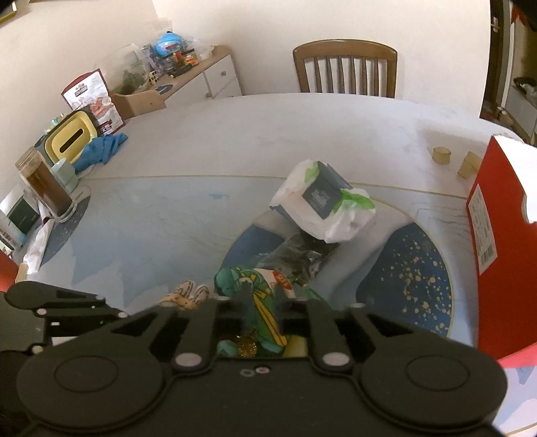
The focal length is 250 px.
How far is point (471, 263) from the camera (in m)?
0.20
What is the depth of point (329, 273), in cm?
24.0
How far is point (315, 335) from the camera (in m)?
0.07
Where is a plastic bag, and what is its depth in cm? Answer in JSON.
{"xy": [314, 198], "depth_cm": 24.5}
